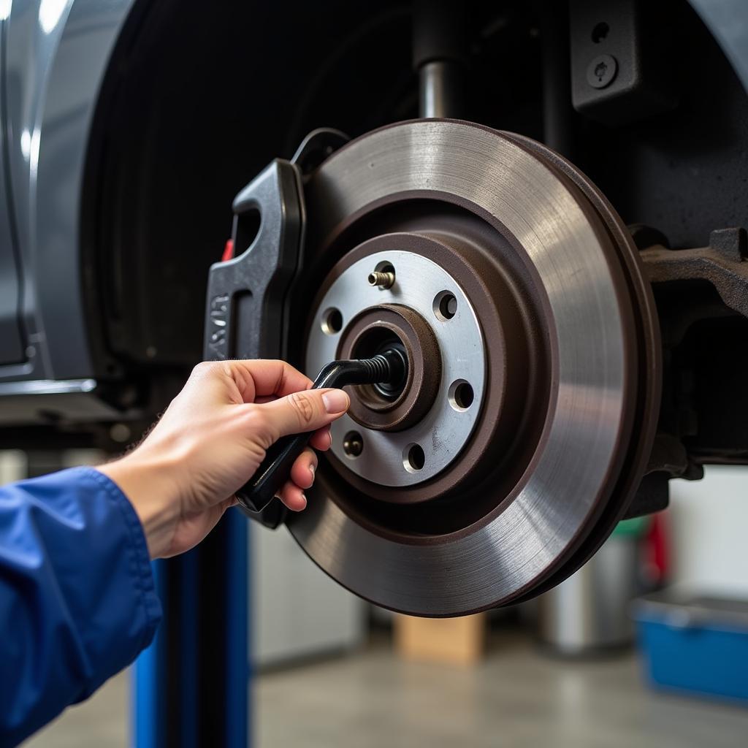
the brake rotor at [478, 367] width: 299 millimetres
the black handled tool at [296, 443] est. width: 27 millimetres
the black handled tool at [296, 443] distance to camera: 729 millimetres
